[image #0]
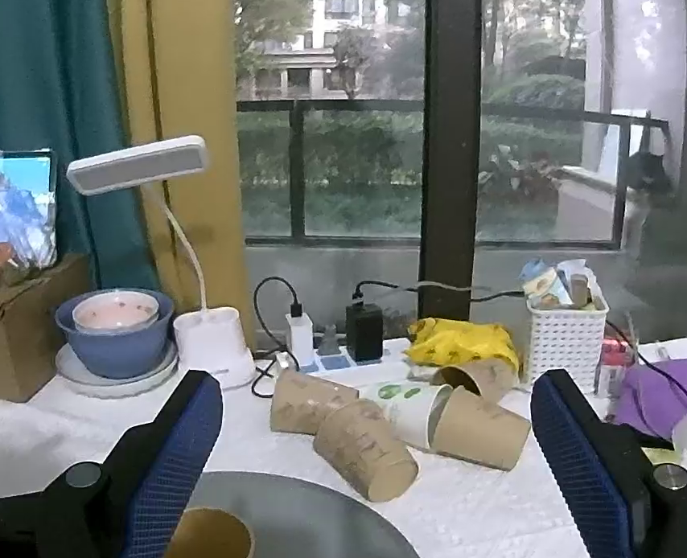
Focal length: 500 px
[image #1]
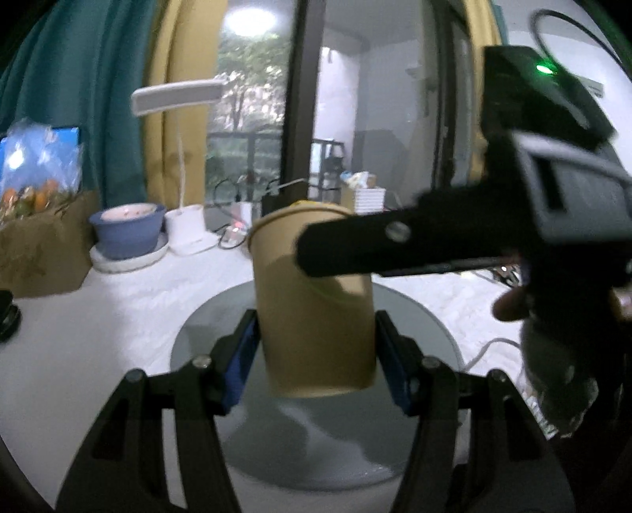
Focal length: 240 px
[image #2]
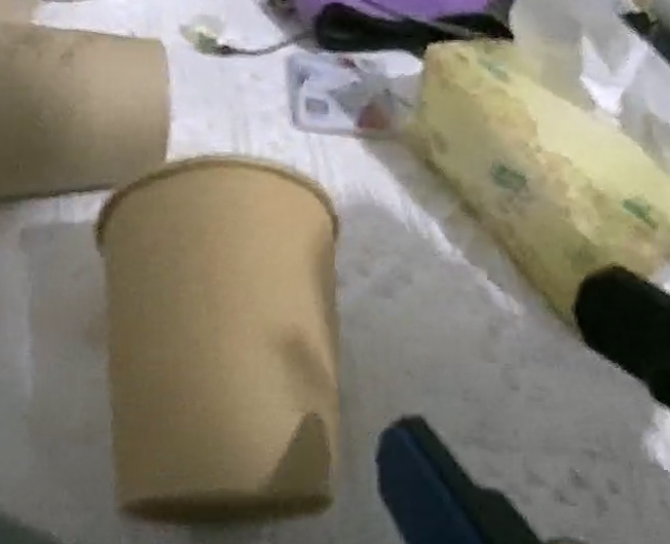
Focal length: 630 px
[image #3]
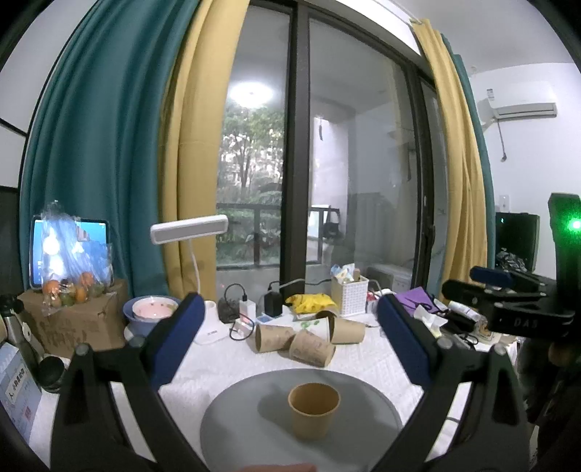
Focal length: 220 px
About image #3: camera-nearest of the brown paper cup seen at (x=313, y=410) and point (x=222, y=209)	The brown paper cup seen at (x=313, y=410).
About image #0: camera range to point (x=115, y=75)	54.7 centimetres.
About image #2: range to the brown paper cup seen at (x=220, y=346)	13.6 centimetres.
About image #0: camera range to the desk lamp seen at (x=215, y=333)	64.8 centimetres.
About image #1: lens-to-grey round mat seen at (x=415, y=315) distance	30.1 centimetres.
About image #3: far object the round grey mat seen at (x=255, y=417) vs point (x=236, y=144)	Point (x=236, y=144).
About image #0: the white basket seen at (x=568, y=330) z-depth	55.4 centimetres.
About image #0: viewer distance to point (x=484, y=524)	39.0 centimetres.
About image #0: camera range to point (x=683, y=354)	60.3 centimetres.
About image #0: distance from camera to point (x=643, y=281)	76.2 centimetres.
